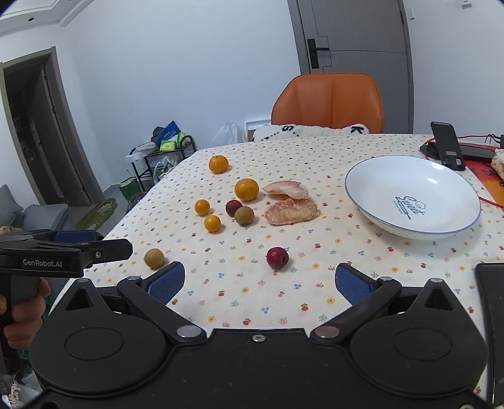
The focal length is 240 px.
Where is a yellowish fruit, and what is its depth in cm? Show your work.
Location: (245, 188)
Opposite edges: (234, 189), (259, 189)
Span in the image = 259 - 234 = 25 px
Real span ~ 3.9 cm
Depth = focal length * real span / span in the image = 240 * 3.9 / 25 = 37.4 cm
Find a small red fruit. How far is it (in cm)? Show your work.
Location: (277, 257)
Opposite edges: (269, 249), (284, 265)
Span in the image = sqrt((284 - 269)**2 + (265 - 249)**2) = 22 px
Real span ~ 2.4 cm
Depth = focal length * real span / span in the image = 240 * 2.4 / 22 = 26.2 cm
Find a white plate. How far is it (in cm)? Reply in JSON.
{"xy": [415, 198], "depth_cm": 29.8}
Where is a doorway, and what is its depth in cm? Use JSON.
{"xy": [340, 36], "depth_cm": 128.4}
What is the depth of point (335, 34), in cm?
128.5
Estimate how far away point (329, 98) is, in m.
0.849
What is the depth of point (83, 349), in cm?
3.8
